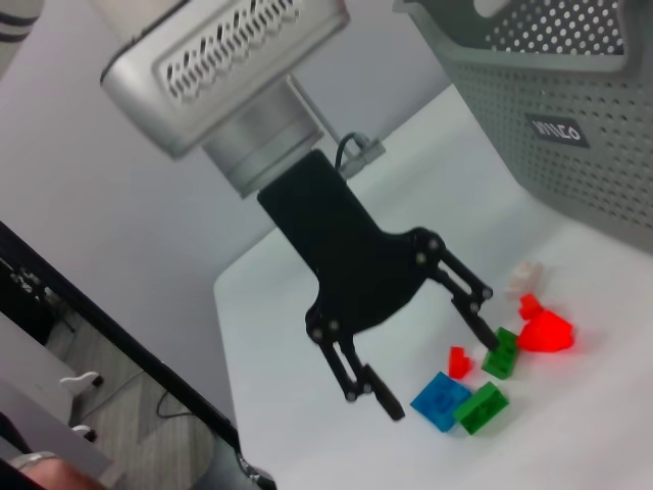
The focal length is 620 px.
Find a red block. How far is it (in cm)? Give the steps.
Location: (459, 362)
Endpoints: (460, 347), (460, 379)
Size in pixels = 379 - 347 = 32 px
Real size: about 2.1 cm
Distance from the camera = focal length * real size / size in pixels = 620 * 2.1 / 32 = 40.7 cm
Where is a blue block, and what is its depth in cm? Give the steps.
Location: (443, 395)
Endpoints: (428, 419), (458, 384)
Size in pixels = sqrt((458 - 428)^2 + (419 - 384)^2) = 46 px
Real size: about 3.0 cm
Distance from the camera = focal length * real size / size in pixels = 620 * 3.0 / 46 = 40.4 cm
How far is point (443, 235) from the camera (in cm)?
57.2
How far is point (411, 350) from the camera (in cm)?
48.1
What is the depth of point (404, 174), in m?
0.719
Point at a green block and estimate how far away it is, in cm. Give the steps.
Location: (488, 400)
Endpoints: (461, 424), (499, 391)
Size in pixels = sqrt((499 - 461)^2 + (424 - 391)^2) = 50 px
Real size: about 3.1 cm
Distance from the camera = focal length * real size / size in pixels = 620 * 3.1 / 50 = 38.4 cm
